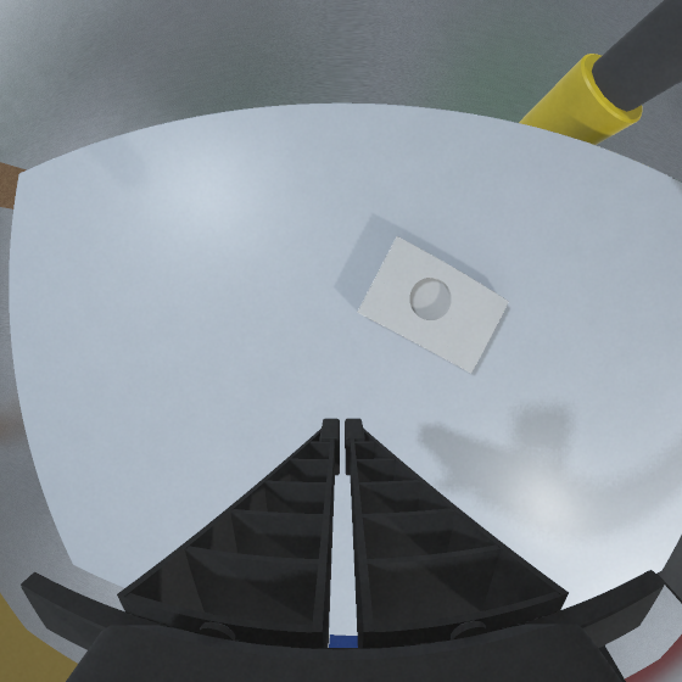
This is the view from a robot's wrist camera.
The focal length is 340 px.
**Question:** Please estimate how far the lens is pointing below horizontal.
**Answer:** Approx. 81 deg.

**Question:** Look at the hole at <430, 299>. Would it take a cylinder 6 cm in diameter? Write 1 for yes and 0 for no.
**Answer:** 0

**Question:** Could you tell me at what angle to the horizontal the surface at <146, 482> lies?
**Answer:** Approx. 0 deg.

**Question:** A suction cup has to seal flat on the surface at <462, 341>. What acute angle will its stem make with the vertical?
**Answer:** Approx. 0 deg.

